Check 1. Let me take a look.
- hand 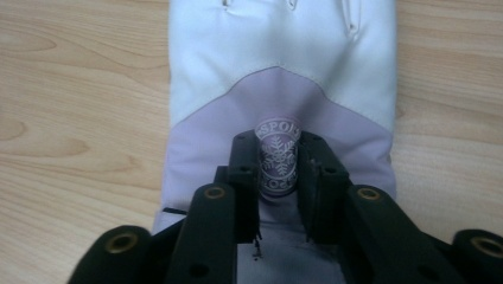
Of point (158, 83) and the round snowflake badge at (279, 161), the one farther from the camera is point (158, 83).
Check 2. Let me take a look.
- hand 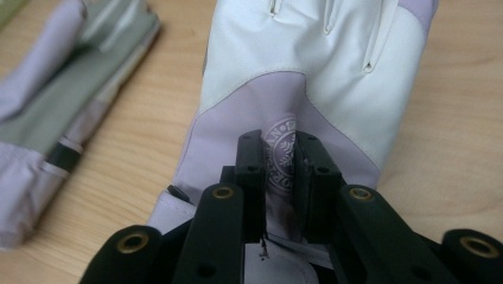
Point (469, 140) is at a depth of 154 mm.
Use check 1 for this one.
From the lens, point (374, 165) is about 97 mm away.
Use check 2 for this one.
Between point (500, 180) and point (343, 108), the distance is 104 mm.
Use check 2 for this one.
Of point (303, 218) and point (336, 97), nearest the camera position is point (303, 218).
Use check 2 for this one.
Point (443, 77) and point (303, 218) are 167 mm apart.
